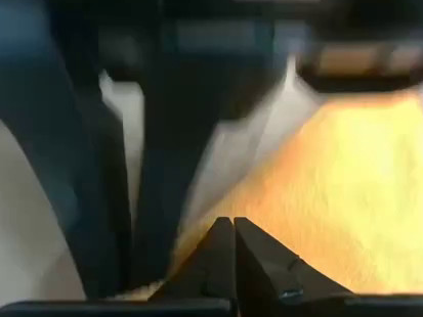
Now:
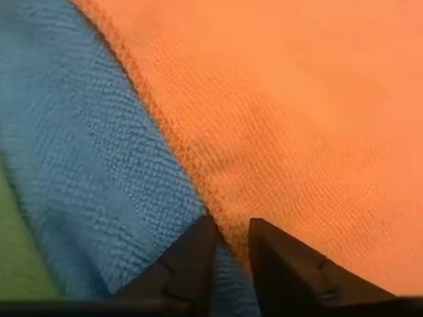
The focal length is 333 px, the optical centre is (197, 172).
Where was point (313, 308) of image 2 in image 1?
on the gripper
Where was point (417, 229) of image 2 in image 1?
out of view
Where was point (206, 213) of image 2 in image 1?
moved
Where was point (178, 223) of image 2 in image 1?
moved
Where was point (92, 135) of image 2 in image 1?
out of view
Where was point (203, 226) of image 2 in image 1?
on the gripper
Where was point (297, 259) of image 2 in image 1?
on the gripper
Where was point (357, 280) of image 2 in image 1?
on the gripper
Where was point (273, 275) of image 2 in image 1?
on the gripper
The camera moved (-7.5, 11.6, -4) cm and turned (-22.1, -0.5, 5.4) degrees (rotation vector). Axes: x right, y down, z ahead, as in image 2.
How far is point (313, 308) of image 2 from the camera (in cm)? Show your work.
Match in image 1: it moves with the camera, so can't triangulate
Depth ≈ 5.8 cm
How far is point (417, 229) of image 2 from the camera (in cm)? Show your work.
Match in image 1: out of view, so can't triangulate
Depth ≈ 12.6 cm
